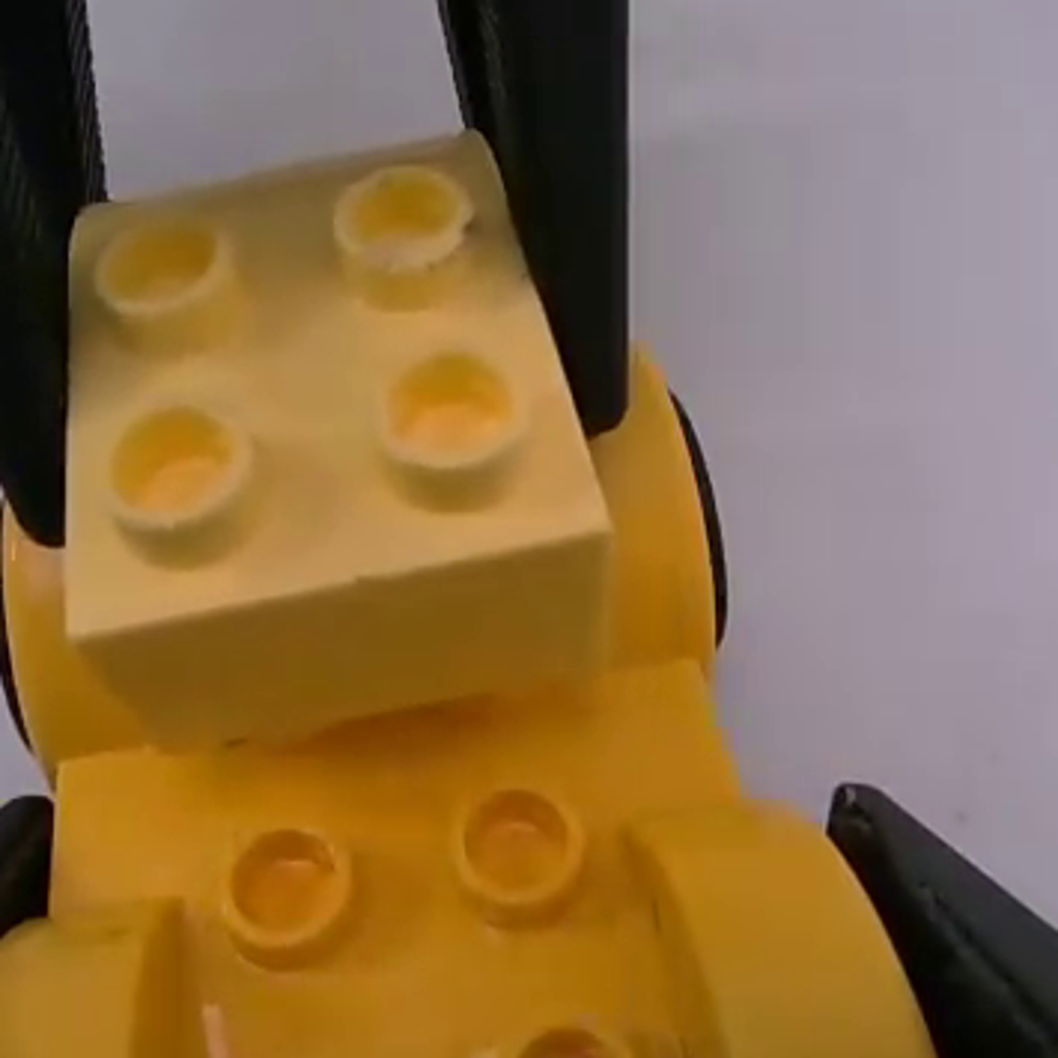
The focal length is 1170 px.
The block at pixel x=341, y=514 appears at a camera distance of 7.3 centimeters.
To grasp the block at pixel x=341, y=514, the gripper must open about 3.3 centimeters.
